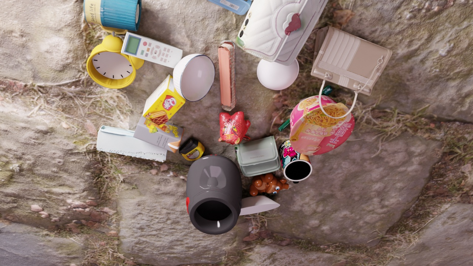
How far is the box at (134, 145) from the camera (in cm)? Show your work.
Edge pixels: (96, 138), (167, 150)
Physical size ≈ 20.7 cm
Size in the image = √((167 − 96)² + (150 − 138)²) = 72 px
Focal length ≈ 340 px
Distance from the camera = focal length × physical size ÷ size in the image = 340 × 20.7 ÷ 72 = 97.8 cm
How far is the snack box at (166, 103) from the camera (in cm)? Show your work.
Edge pixels: (173, 80), (142, 115)
Physical size ≈ 12.0 cm
Size in the image = √((173 − 142)² + (115 − 80)²) = 47 px
Distance from the camera = focal length × physical size ÷ size in the image = 340 × 12.0 ÷ 47 = 86.8 cm
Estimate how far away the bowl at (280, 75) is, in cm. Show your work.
Edge pixels: (256, 73), (298, 73)
Physical size ≈ 10.7 cm
Size in the image = 298 − 256 = 42 px
Distance from the camera = focal length × physical size ÷ size in the image = 340 × 10.7 ÷ 42 = 86.6 cm
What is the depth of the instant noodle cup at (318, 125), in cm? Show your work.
Edge pixels: (290, 123), (355, 123)
Physical size ≈ 17.8 cm
Size in the image = 355 − 290 = 65 px
Distance from the camera = focal length × physical size ÷ size in the image = 340 × 17.8 ÷ 65 = 93.1 cm
